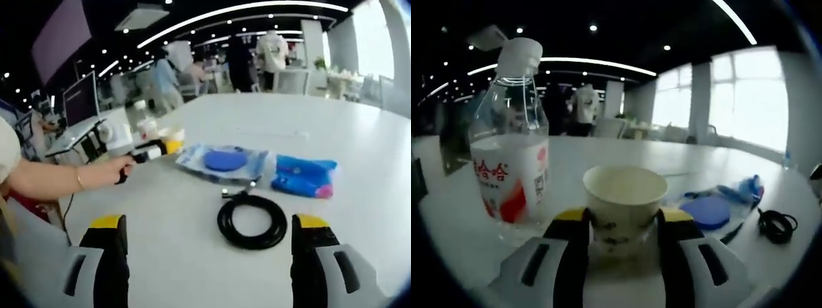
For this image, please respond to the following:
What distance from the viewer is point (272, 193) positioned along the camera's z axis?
257 mm

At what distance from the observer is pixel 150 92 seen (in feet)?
14.44

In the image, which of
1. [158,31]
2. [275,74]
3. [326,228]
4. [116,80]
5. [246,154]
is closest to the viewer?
[326,228]

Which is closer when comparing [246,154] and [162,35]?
[246,154]

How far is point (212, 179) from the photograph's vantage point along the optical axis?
12.80 inches

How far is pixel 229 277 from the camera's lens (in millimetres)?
148

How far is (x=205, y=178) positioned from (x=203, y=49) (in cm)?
347.1

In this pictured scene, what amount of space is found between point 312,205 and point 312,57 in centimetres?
565.7

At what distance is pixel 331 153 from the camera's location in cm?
29.7

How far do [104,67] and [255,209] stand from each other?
5.55 metres

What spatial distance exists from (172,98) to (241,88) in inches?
54.51

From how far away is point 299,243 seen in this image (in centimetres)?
6.7

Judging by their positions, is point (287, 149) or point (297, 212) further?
point (287, 149)

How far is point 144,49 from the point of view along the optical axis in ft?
12.47

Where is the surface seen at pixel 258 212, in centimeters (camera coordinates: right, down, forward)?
(8.8, 9.8, 23.0)

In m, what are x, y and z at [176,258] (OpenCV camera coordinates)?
(-0.044, 0.155, 0.185)

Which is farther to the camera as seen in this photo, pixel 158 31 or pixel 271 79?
pixel 158 31

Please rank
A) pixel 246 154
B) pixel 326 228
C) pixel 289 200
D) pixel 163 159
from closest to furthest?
1. pixel 326 228
2. pixel 289 200
3. pixel 246 154
4. pixel 163 159

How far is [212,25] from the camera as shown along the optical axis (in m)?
3.46

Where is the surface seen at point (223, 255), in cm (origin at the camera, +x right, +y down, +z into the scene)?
(2.5, 14.3, 18.1)

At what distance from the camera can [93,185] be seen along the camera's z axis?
0.839 ft

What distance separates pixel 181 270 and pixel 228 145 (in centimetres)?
33.7

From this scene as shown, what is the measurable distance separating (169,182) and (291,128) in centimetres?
41.1
